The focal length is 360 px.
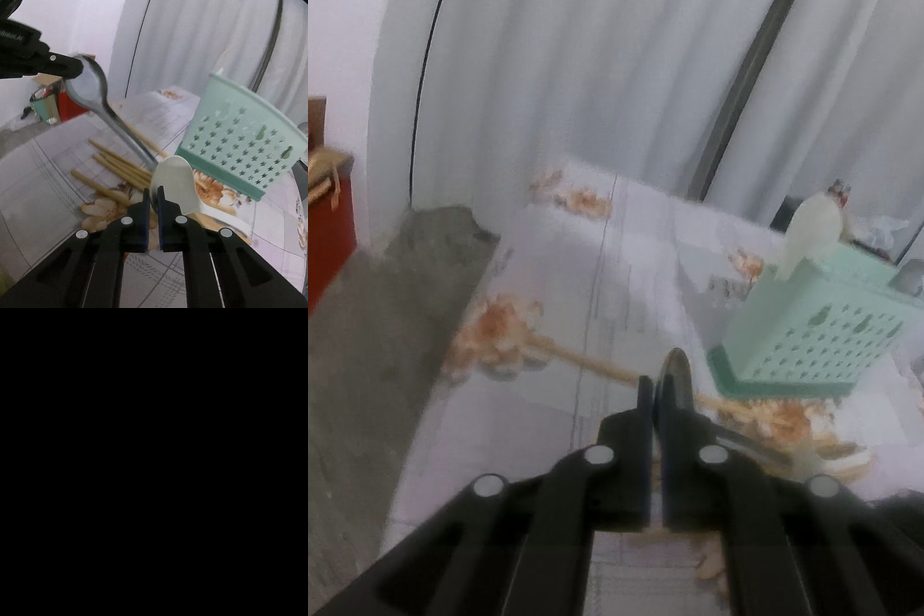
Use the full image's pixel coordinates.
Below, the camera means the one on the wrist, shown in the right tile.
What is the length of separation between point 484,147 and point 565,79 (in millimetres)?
347

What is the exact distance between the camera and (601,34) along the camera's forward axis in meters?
0.79

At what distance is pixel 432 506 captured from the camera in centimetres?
16.3

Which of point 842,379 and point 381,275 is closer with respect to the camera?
point 842,379

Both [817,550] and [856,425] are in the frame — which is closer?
[817,550]

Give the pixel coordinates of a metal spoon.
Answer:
[676,374]

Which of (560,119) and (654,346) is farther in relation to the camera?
(560,119)

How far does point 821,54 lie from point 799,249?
100.1 cm

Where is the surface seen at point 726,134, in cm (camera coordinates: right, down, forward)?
(33.0, -53.6, 95.6)

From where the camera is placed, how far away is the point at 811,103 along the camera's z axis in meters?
0.85

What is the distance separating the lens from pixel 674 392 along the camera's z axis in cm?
11.3

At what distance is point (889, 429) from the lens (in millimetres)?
307

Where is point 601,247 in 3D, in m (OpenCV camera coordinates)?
(-0.018, -0.071, 0.413)

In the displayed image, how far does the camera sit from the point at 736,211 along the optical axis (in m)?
1.07

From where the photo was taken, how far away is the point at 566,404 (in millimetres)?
245

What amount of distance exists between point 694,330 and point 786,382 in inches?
4.21

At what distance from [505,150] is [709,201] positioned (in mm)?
688

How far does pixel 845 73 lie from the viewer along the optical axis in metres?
0.74

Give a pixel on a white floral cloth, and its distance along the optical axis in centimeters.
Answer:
[633,256], 42.0 centimeters

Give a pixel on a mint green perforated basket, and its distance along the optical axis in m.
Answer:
(817, 331), 0.247 m
